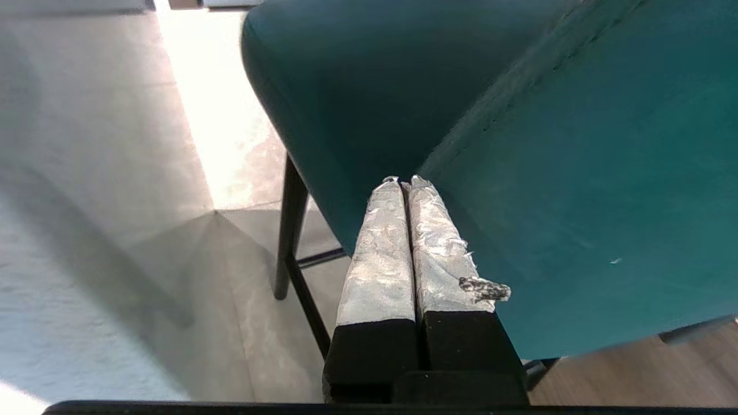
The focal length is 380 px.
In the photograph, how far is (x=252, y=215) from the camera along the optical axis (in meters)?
0.928

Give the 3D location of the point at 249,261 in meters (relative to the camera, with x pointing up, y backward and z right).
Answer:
(-0.112, -0.842, -0.271)

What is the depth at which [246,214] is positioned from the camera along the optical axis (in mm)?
928

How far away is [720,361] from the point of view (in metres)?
0.867

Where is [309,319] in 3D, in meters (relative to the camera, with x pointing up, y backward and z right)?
(-0.166, -0.581, -0.094)

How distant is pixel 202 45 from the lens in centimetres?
140.6

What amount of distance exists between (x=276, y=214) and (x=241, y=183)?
14.2 centimetres

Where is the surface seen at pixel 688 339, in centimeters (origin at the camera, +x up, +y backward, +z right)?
(-30.2, -88.1, 75.8)

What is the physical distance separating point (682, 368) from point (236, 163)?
1.205 m

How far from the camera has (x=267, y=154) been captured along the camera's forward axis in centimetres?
108.3

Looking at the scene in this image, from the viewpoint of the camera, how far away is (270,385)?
2.236 feet

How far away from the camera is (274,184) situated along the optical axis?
3.310ft

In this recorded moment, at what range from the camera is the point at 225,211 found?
92.3 centimetres

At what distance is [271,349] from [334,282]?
0.197 m

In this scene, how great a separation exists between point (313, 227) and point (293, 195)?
448mm

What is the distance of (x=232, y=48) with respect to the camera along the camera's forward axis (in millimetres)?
1422
